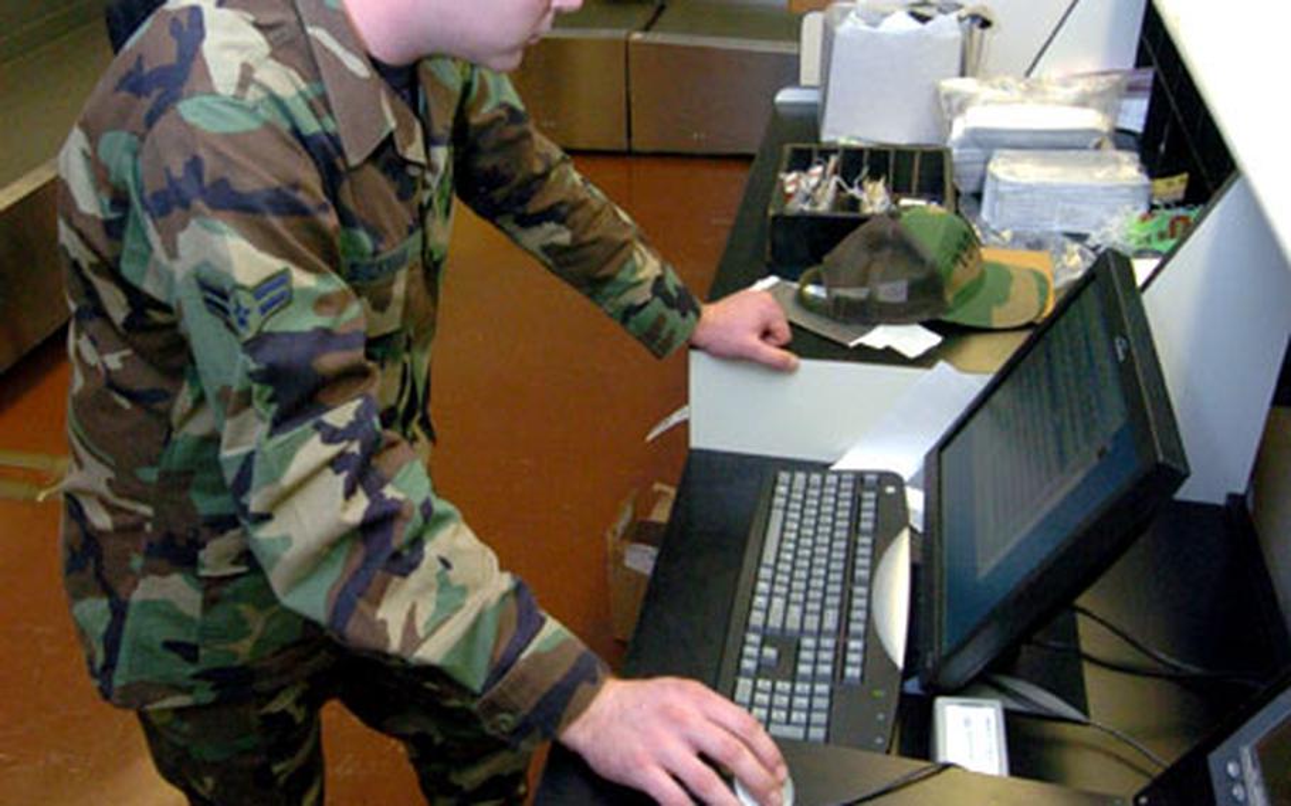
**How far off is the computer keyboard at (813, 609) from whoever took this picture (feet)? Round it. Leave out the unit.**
5

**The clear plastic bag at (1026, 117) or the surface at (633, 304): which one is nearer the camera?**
surface at (633, 304)

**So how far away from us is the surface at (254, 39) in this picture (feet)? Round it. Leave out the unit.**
5

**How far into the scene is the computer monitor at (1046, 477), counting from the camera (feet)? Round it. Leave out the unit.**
5

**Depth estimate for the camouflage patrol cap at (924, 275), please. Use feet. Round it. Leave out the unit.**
6

